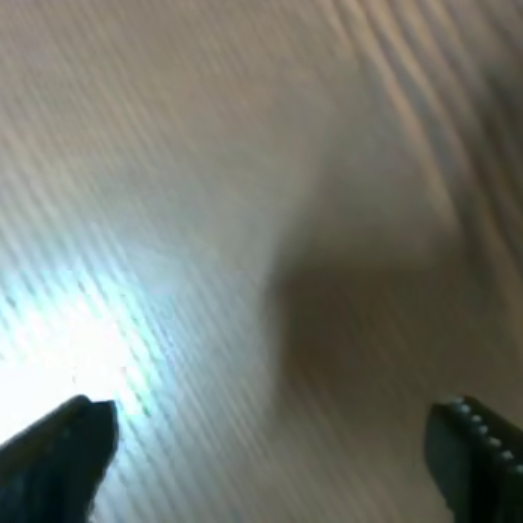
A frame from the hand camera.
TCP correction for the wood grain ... 0.1 in to the right; 0.3 in up.
